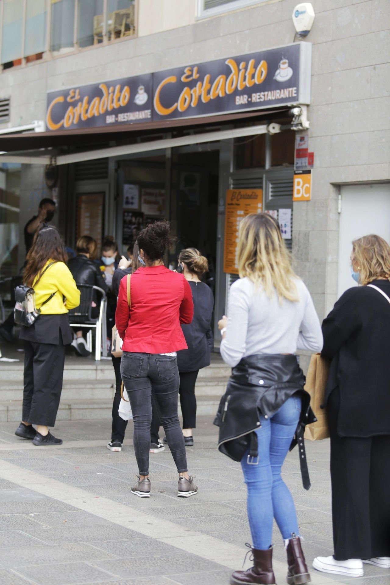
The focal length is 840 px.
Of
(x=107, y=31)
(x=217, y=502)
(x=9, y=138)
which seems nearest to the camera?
(x=217, y=502)

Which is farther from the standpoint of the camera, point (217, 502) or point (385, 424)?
point (217, 502)

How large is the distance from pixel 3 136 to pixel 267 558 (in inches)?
299

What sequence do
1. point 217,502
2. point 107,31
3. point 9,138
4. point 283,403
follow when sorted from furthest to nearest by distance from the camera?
1. point 107,31
2. point 9,138
3. point 217,502
4. point 283,403

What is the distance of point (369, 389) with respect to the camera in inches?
166

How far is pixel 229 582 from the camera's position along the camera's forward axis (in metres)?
4.03

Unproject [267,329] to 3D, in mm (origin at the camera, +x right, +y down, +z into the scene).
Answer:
(341, 176, 3951)

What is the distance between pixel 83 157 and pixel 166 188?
2.42 meters

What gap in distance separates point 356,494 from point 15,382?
564 cm

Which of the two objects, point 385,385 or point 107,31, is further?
point 107,31

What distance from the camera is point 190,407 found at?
731cm

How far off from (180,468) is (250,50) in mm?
6946

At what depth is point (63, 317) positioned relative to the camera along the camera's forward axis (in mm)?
7402

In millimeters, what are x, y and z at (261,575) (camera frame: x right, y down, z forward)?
(312, 1331, 3930)

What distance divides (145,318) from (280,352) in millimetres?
1871

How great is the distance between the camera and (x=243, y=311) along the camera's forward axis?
3.88 metres

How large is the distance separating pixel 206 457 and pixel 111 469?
103cm

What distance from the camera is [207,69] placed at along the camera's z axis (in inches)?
452

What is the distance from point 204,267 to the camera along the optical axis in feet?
23.9

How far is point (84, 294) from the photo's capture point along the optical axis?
402 inches

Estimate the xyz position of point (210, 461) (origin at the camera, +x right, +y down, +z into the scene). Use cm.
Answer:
(13, 144, 710)

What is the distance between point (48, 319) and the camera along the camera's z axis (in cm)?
730

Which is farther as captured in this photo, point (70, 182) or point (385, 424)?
point (70, 182)
